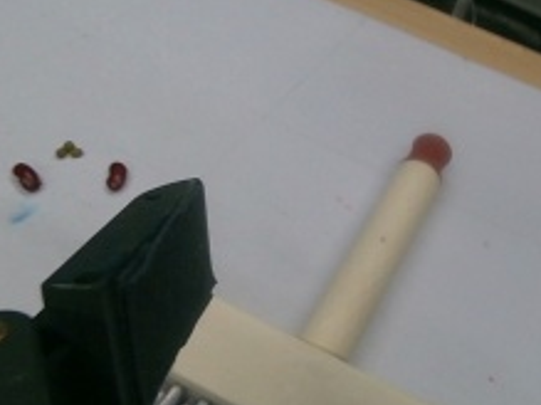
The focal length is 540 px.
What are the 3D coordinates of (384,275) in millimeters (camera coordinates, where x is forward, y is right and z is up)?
(233, 51, -32)

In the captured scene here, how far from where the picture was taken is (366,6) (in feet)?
1.44

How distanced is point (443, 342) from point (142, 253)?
17.3 cm

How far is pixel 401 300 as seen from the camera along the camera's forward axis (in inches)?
8.93

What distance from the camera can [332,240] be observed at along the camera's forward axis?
24.6 cm

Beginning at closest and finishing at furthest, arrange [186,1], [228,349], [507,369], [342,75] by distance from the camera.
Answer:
1. [228,349]
2. [507,369]
3. [342,75]
4. [186,1]

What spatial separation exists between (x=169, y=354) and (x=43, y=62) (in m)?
0.27

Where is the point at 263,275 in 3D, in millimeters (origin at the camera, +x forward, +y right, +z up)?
(230, -2, -31)

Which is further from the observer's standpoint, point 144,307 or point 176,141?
point 176,141

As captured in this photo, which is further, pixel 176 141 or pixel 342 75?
pixel 342 75

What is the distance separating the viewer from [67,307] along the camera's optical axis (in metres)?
0.07

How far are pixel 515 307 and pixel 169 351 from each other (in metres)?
0.20

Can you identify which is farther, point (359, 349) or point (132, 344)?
point (359, 349)

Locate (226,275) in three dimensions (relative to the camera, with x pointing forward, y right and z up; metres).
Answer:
(0.228, -0.017, -0.030)

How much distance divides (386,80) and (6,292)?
240 millimetres

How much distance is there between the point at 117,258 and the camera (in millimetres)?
73

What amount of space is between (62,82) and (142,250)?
24.9 centimetres

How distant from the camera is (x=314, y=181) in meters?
0.27

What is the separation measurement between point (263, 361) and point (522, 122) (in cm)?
24.3

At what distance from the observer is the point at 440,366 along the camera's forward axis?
208 millimetres

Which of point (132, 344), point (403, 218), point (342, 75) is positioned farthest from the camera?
point (342, 75)

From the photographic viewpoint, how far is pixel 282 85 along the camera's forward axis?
0.32 m

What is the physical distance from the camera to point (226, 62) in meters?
0.33
